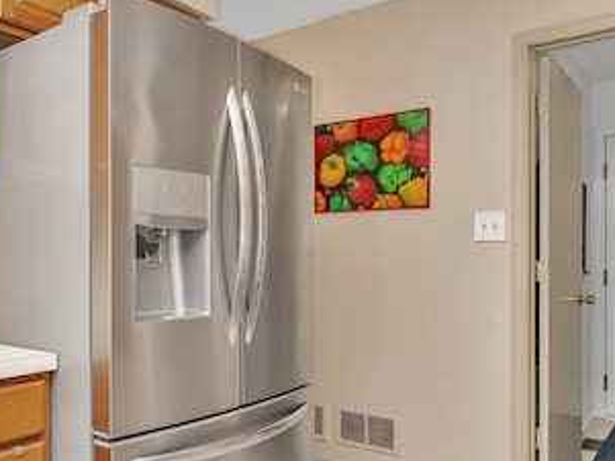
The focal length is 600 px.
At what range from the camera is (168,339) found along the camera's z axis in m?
1.46

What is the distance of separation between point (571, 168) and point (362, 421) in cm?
166

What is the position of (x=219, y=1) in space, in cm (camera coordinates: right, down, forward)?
(-45, -112, 300)

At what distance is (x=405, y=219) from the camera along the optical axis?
2997mm

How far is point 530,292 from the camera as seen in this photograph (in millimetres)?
2741

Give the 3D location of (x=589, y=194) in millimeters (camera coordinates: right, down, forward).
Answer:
(1932, -231, 4659)

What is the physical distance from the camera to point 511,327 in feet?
8.97

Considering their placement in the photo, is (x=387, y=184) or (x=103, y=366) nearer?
(x=103, y=366)

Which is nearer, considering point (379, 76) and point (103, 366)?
point (103, 366)

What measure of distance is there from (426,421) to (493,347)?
0.47 metres

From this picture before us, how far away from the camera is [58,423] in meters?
1.42

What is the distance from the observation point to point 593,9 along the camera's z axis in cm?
265

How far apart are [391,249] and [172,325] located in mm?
1722

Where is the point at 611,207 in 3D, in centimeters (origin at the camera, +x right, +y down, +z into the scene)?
(207, -14, 463)

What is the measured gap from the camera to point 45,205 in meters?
1.47

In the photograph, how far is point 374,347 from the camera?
303cm

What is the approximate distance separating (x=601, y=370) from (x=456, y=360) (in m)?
2.28

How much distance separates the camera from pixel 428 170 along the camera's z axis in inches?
116

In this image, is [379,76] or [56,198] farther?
[379,76]

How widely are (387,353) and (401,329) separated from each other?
5.6 inches

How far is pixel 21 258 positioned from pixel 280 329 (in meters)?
0.79
